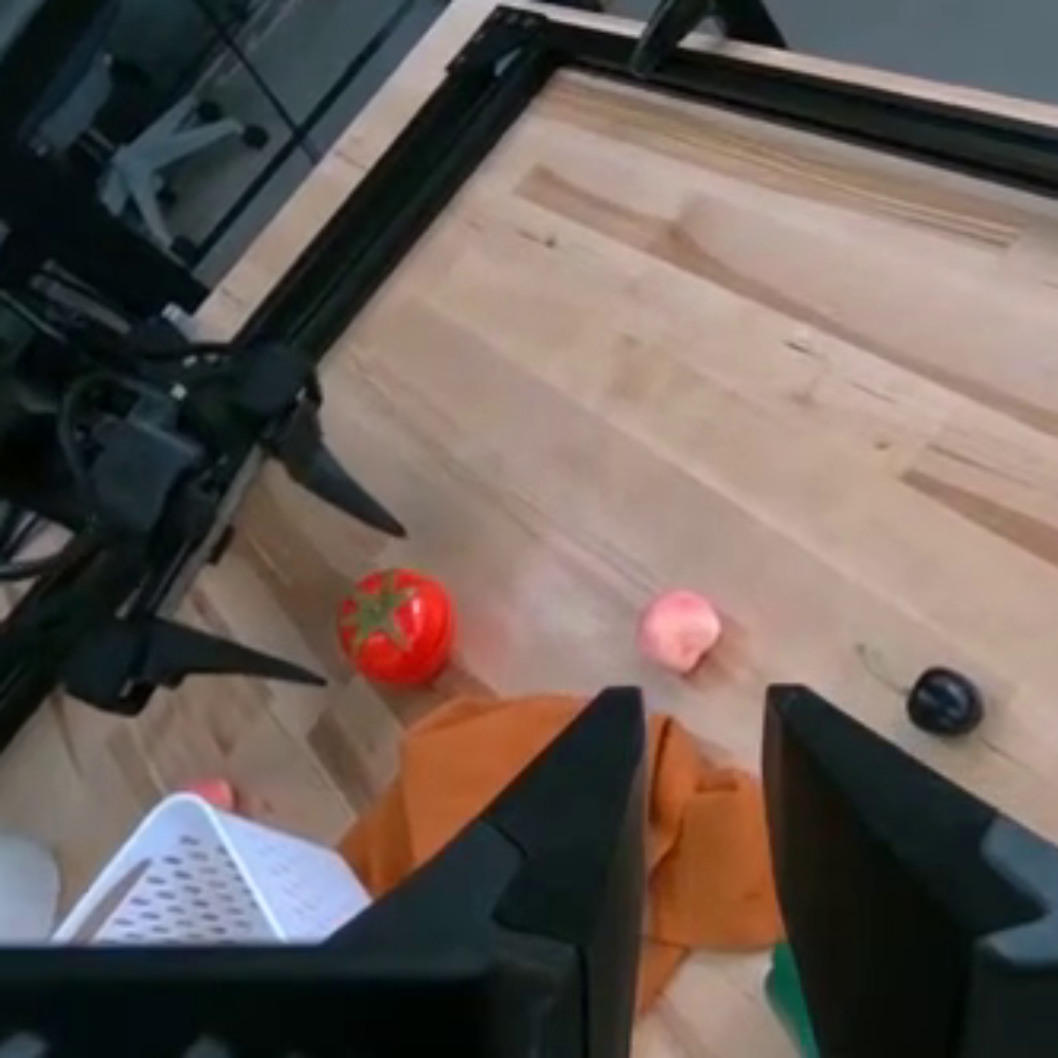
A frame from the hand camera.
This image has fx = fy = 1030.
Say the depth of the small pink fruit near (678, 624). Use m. 0.418 m
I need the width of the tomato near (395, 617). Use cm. 5.3 cm
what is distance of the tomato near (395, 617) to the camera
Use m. 0.472 m
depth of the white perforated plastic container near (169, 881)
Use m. 0.425 m
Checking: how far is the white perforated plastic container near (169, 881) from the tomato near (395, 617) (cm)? 14.4 cm
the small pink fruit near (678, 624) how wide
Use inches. 1.2 in
